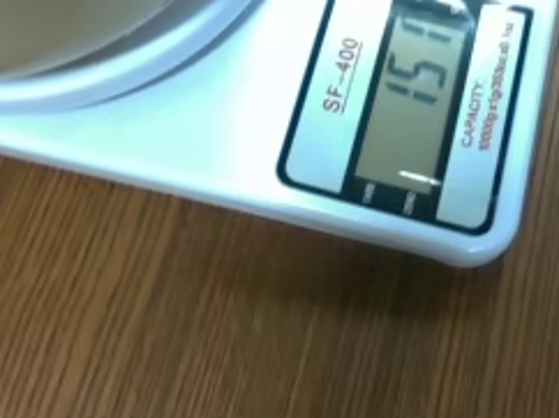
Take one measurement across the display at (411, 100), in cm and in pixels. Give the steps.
Real span ≈ 2.0 cm
Endpoints: (375, 94), (449, 108)
Span in the image = sqrt((449 - 375)^2 + (108 - 94)^2) = 75 px
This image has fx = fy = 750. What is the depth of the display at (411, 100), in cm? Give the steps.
Distance from the camera = focal length * real span / span in the image = 750 * 2.0 / 75 = 20.0 cm
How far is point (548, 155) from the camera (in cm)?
21.0
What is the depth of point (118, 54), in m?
0.192
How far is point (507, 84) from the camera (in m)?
0.201
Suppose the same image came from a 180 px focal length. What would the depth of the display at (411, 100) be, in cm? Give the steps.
Distance from the camera = focal length * real span / span in the image = 180 * 2.0 / 75 = 4.8 cm
